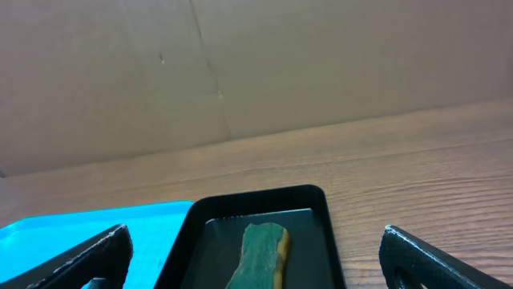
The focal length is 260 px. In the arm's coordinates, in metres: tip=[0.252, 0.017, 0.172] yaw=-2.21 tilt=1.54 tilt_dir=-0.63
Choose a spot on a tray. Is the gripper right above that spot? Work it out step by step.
Tray: at (202, 262)
Where the gripper would land: below the picture
Gap right in the picture ≈ -0.107 m
Gap up in the picture ≈ 0.154 m
Picture right, in the arm's axes = (cos(yaw), sin(yaw)) = (cos(-2.21), sin(-2.21)) = (-0.597, -0.803)
Picture up, in the arm's axes = (-sin(yaw), cos(yaw)) = (0.803, -0.597)
Move = gap right · picture right + gap up · picture up = -0.107 · (-0.597, -0.803) + 0.154 · (0.803, -0.597) = (0.188, -0.006) m
Goal = tip + move = (0.252, 0.017) + (0.188, -0.006) = (0.440, 0.011) m
Length of the move = √(0.188² + (-0.006)²) = 0.188 m
Lined up (within 0.02 m)? 0.188 ≥ 0.02, so no
